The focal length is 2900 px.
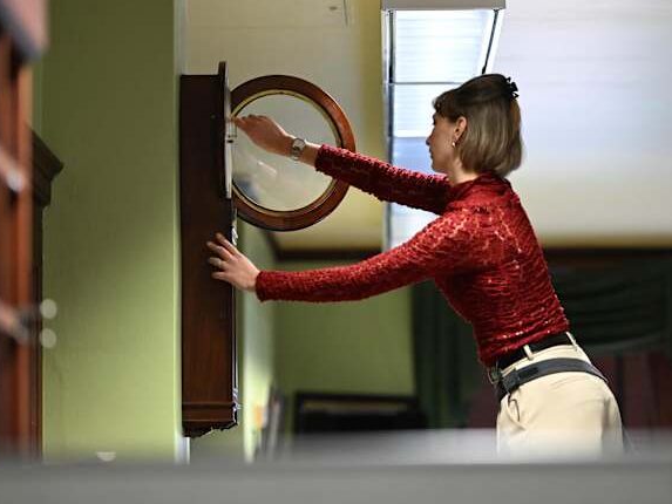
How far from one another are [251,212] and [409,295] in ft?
42.8

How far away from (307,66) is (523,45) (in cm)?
72

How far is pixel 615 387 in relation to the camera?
18.8 metres

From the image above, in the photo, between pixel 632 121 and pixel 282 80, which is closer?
pixel 282 80

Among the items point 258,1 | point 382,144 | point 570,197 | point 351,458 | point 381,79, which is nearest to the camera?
point 351,458

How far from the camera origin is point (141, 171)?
20.6ft

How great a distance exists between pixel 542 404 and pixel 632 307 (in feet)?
44.3

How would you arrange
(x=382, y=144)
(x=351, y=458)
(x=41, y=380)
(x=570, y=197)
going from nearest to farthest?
(x=351, y=458), (x=41, y=380), (x=382, y=144), (x=570, y=197)

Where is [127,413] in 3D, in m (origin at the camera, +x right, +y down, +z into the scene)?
(-0.45, 0.35, 6.25)

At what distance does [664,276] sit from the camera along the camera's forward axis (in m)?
18.6

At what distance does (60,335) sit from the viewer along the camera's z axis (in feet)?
20.7

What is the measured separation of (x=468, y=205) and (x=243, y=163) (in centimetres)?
118

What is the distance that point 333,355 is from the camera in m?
19.0

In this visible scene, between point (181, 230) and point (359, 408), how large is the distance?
12316 millimetres

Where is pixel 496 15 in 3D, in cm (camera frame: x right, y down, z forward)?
(41, -61, 746)

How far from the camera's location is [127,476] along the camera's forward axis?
2.52 m

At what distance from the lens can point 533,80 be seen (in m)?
10.7

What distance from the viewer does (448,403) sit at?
61.5 ft

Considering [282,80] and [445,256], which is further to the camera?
[282,80]

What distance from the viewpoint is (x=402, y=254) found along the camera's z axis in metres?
5.17

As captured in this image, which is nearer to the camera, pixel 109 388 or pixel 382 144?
pixel 109 388

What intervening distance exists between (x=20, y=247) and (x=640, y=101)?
8.70m

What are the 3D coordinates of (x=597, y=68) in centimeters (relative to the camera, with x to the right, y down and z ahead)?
(94, -66, 1038)
